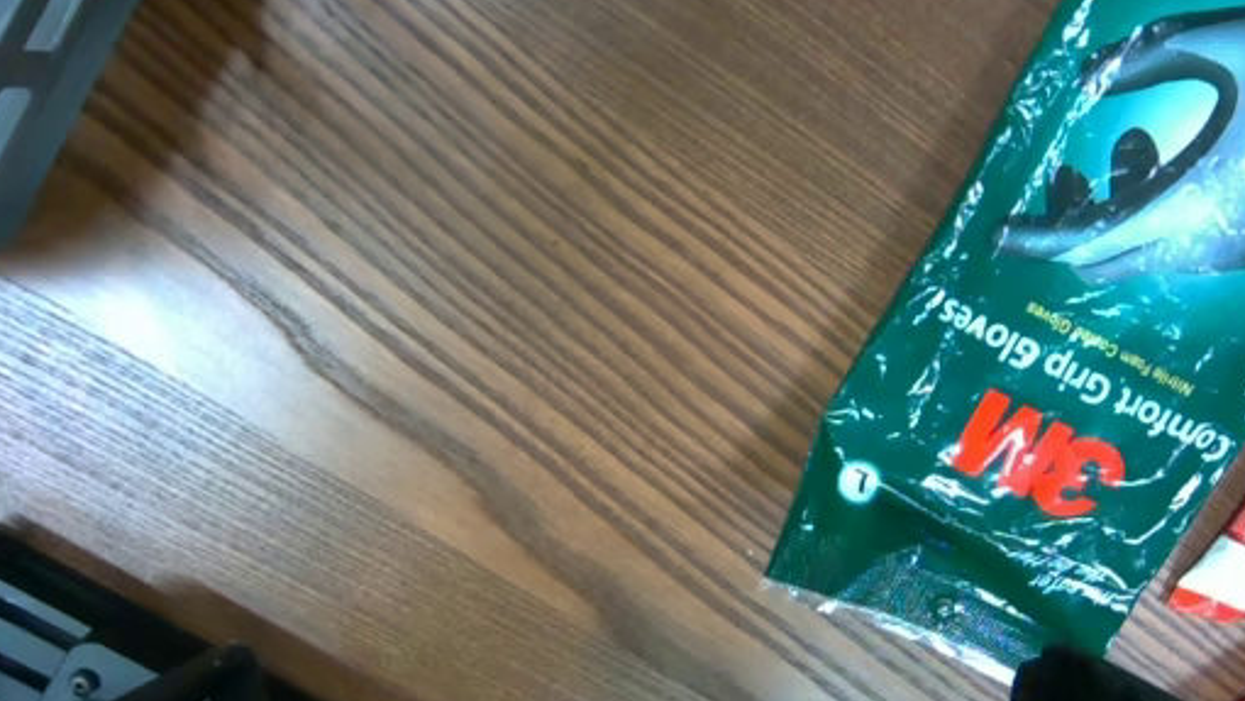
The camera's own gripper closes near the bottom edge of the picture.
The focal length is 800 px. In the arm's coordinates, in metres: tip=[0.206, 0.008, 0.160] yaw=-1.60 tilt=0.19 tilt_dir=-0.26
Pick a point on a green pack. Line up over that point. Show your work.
Green pack: at (1202, 159)
Spot straight below the gripper: (628, 366)
Offset right in the image: about 0.173 m
Offset up in the image: about 0.067 m
Image right, in the arm's axes = (cos(yaw), sin(yaw)) = (cos(-1.60), sin(-1.60)) = (-0.029, -1.000)
Image up, in the arm's axes = (-sin(yaw), cos(yaw)) = (1.000, -0.029)
Move = offset right * image right + offset up * image up = 0.173 * (-0.029, -1.000) + 0.067 * (1.000, -0.029) = (0.062, -0.175) m
New position = tip + move = (0.206, 0.008) + (0.062, -0.175) = (0.268, -0.167) m
Length of the move = sqrt(0.062^2 + (-0.175)^2) = 0.186 m
Lined up to begin with (within 0.02 m)? 0.186 >= 0.02, so no
